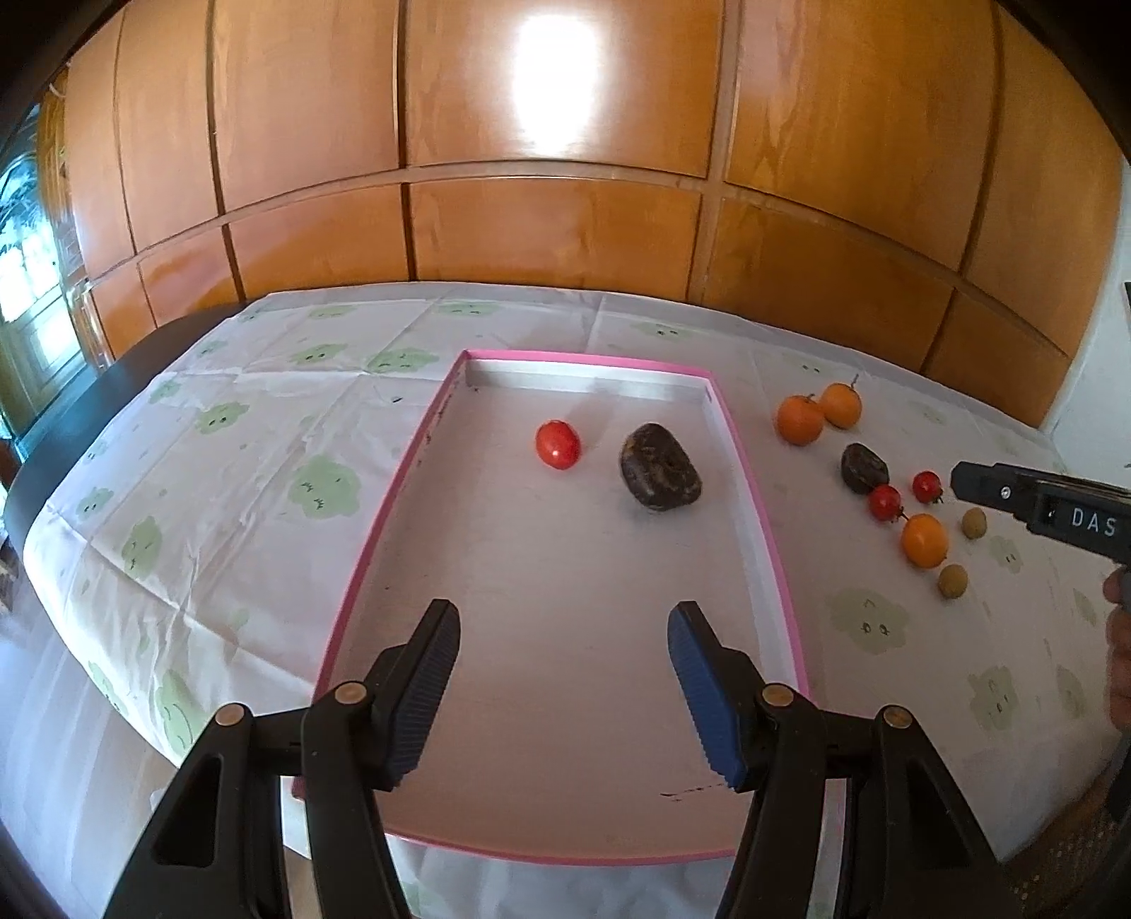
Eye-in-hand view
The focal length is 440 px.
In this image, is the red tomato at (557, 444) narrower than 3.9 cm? yes
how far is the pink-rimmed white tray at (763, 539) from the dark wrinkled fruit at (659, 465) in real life 6.6 cm
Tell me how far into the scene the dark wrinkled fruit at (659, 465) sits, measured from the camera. 22.3 cm
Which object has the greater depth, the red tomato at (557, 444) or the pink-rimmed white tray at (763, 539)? the red tomato
